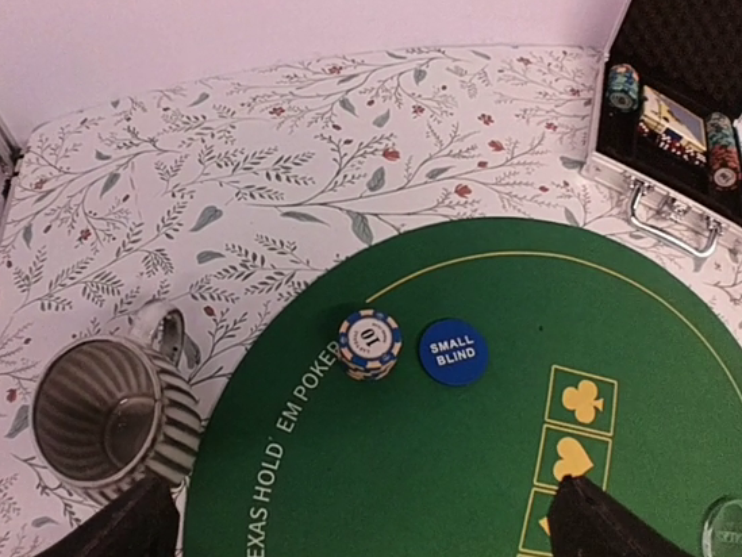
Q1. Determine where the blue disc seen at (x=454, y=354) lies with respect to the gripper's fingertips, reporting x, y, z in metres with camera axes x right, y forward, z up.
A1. (0.063, 0.215, -0.003)

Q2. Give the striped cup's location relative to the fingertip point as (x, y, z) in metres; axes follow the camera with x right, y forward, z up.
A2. (-0.164, 0.174, -0.037)

